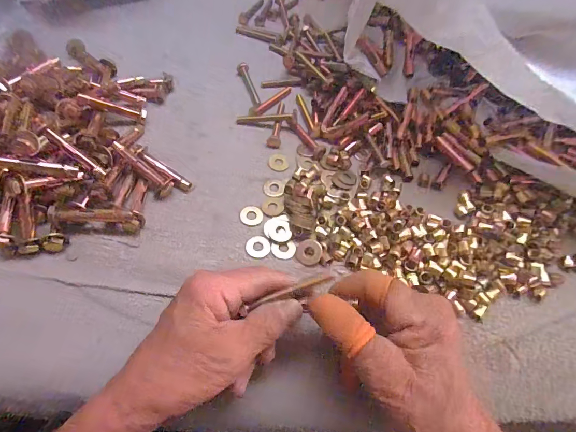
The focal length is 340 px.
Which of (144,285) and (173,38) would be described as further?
(173,38)

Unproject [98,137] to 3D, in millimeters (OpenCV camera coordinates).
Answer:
(-171, -71, 293)

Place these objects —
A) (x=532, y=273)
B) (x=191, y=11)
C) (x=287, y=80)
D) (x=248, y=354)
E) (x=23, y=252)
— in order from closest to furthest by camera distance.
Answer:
(x=248, y=354), (x=23, y=252), (x=532, y=273), (x=287, y=80), (x=191, y=11)

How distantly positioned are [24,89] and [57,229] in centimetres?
13.9

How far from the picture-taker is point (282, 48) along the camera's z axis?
41.9 centimetres

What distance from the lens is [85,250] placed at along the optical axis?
0.258 metres

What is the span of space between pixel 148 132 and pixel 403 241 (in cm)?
25.8

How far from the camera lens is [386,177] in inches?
13.41

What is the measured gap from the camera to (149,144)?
0.322m

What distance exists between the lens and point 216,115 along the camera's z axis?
0.367 metres

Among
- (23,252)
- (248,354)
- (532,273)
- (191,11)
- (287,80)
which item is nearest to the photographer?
(248,354)

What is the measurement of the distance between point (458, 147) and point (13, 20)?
0.499 meters

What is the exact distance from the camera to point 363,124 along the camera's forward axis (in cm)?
36.0

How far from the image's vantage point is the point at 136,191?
0.956ft

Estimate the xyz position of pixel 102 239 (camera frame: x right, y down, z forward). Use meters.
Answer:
(-0.151, 0.019, 0.265)

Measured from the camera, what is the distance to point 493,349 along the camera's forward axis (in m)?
0.274

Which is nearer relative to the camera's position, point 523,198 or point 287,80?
point 523,198

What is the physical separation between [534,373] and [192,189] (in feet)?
0.990

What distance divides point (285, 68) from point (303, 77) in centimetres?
2.8

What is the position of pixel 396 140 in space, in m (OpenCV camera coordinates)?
(0.107, -0.077, 0.361)

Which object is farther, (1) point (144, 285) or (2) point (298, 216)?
(2) point (298, 216)

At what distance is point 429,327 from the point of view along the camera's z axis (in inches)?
7.45

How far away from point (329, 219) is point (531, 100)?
0.169 meters
